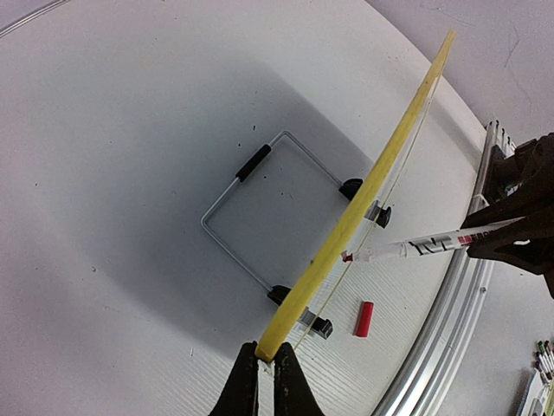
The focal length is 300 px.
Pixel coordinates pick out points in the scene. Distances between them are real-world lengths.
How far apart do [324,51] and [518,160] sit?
44.3cm

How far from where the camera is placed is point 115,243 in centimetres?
24.9

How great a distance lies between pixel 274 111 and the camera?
36.0cm

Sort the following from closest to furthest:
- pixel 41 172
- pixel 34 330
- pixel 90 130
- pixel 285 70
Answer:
pixel 34 330, pixel 41 172, pixel 90 130, pixel 285 70

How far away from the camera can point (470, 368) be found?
33.5 cm

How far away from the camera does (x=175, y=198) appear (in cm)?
28.3

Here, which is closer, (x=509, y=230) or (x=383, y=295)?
(x=509, y=230)

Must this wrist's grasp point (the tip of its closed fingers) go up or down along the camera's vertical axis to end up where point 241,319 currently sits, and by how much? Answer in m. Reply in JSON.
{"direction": "down", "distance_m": 0.060}

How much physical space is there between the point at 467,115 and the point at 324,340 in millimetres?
608

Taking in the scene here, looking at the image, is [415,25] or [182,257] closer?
[182,257]

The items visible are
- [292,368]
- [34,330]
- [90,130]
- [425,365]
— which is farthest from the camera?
[425,365]

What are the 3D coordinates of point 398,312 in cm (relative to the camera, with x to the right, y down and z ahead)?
(16.2, 13.8, 32.9)

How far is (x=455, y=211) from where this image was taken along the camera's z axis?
1.421ft

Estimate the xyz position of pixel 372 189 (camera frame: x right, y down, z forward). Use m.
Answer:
(0.034, -0.004, 0.094)

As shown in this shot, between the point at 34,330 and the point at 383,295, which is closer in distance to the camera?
the point at 34,330

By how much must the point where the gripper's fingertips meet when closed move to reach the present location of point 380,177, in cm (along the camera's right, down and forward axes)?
(3.8, -6.1, 0.4)

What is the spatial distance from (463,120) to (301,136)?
454mm

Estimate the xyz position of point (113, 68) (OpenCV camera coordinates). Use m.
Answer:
(-0.192, -0.166, 0.304)

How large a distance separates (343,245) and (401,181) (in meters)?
0.363

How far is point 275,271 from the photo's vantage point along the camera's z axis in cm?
29.4

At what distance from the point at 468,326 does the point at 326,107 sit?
15.49 inches

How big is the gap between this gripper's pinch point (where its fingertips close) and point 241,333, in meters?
0.185

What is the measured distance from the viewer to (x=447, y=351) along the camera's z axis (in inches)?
12.74

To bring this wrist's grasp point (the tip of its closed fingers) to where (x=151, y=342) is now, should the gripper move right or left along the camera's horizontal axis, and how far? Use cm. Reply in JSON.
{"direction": "left", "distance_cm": 10.6}

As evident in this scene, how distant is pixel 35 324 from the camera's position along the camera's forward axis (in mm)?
195

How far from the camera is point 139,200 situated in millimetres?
269

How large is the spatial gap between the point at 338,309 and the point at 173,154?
0.243m
